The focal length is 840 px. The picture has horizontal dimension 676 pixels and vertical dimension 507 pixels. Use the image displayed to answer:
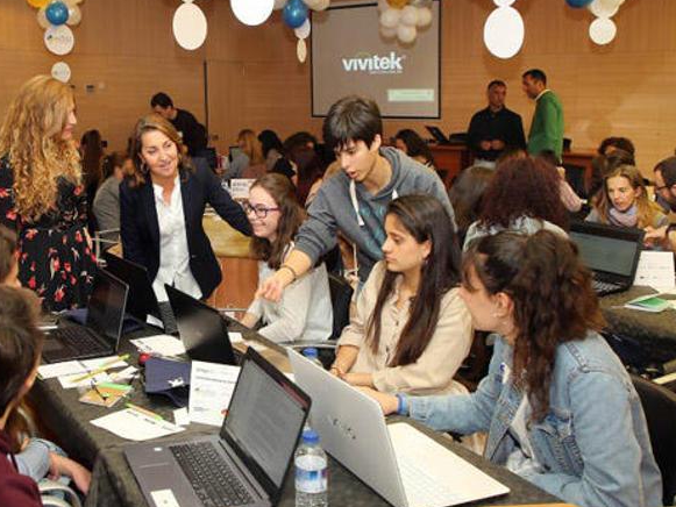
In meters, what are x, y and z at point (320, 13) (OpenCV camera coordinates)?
(-0.24, -3.33, 11.55)

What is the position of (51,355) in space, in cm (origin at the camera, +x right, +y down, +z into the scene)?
(-99, 35, 286)

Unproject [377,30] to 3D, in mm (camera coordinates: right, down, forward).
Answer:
(532, -3010, 11293)

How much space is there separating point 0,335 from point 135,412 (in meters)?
0.86

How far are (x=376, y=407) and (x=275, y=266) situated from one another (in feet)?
6.46

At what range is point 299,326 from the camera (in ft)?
11.2

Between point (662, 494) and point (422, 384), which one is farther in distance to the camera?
point (422, 384)

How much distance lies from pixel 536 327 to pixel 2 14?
8400 mm

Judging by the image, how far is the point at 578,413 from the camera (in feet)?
6.40

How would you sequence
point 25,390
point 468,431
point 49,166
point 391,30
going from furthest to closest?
point 391,30, point 49,166, point 468,431, point 25,390

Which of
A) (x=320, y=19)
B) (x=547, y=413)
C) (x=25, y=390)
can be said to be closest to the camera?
(x=25, y=390)

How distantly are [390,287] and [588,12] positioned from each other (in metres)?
8.07

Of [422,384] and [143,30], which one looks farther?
[143,30]

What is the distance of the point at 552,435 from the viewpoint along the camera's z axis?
206 centimetres

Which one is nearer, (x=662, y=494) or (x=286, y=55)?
(x=662, y=494)

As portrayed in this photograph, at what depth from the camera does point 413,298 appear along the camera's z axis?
2791mm

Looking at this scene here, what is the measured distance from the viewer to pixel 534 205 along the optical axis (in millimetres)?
3846

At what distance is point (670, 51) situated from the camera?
943 cm

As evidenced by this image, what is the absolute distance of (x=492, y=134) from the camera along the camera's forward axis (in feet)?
30.3

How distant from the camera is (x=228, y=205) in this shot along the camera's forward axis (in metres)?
3.80

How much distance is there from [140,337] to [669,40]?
26.9 ft

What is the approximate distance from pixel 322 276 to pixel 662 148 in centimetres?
724

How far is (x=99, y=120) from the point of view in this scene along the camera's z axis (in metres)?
9.97
